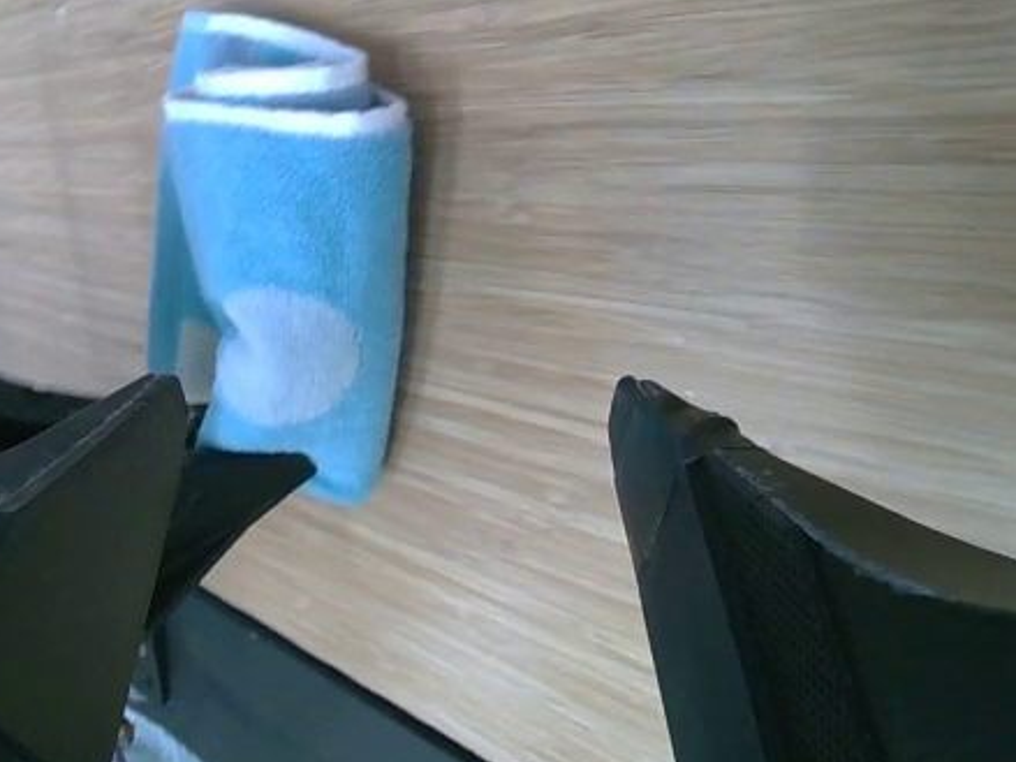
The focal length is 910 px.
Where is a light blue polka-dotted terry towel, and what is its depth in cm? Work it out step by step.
Pixel: (288, 255)
Opposite edges: (267, 450), (296, 27)
Size in the image = sqrt((296 - 267)^2 + (450 - 27)^2) = 424 px
Actual size ≈ 12.4 cm
Depth = focal length * actual size / size in the image = 910 * 12.4 / 424 = 26.6 cm
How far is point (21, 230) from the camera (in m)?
0.485
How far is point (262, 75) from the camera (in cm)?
23.6
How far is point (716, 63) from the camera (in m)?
0.192
